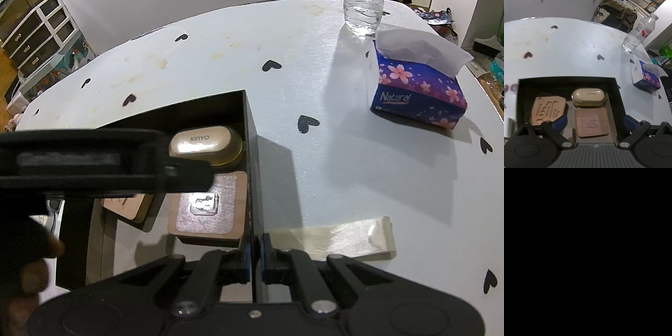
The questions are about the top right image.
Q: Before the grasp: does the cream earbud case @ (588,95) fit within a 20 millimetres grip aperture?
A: no
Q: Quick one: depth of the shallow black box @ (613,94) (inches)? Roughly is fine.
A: 8 inches
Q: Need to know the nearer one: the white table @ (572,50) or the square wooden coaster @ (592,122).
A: the square wooden coaster
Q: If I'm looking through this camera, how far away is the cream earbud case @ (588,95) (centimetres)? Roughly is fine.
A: 20 centimetres
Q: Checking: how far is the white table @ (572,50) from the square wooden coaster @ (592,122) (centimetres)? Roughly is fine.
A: 22 centimetres
